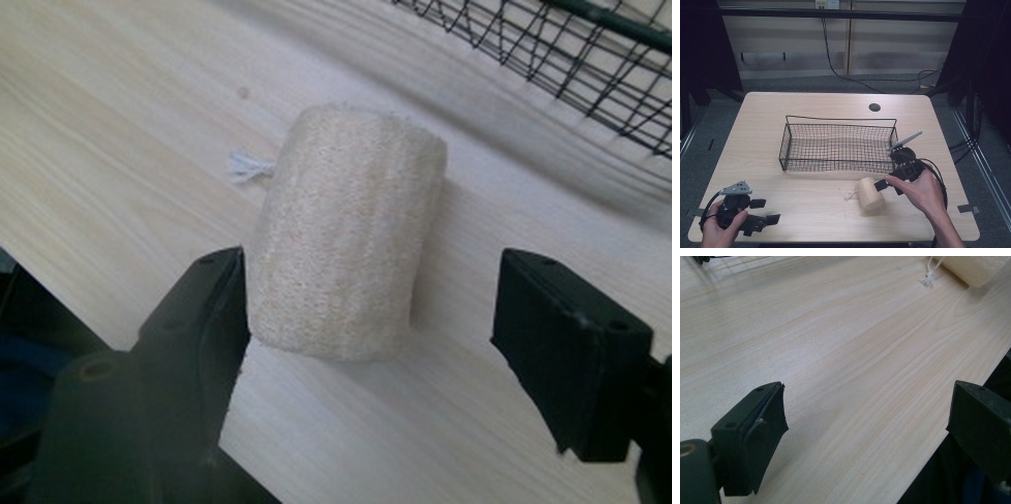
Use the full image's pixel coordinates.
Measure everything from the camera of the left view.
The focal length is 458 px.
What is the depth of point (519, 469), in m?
0.178
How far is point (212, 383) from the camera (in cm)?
7.7
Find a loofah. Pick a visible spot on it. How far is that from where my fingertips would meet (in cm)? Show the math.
Where the fingertips would meet: pixel (367, 277), depth ≈ 11.2 cm
Loofah: pixel (343, 238), depth ≈ 14.1 cm
Ahead = object depth − fingertip depth = 14.1 − 11.2 = 2.9 cm
Right of the fingertips ≈ -0.5 cm
Down from the fingertips ≈ -1.1 cm
Total distance = √(ahead² + right² + down²) = √(2.9² + (-0.5)² + (-1.1)²) = 3.1 cm
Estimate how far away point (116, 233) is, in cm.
24.4
